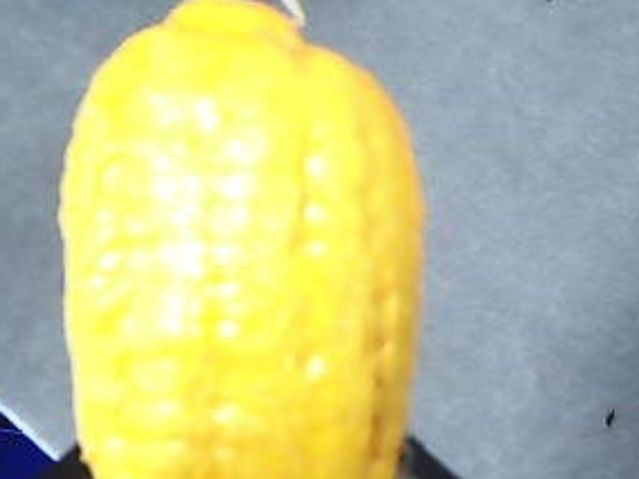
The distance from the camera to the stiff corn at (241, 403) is 4.1 inches.
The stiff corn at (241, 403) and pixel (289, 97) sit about 1.3 inches from each other.
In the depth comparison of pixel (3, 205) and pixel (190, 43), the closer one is pixel (190, 43).
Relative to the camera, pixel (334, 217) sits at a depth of 4.1 inches.
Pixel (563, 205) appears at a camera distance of 15.1 inches.
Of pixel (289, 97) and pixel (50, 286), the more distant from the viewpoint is pixel (50, 286).
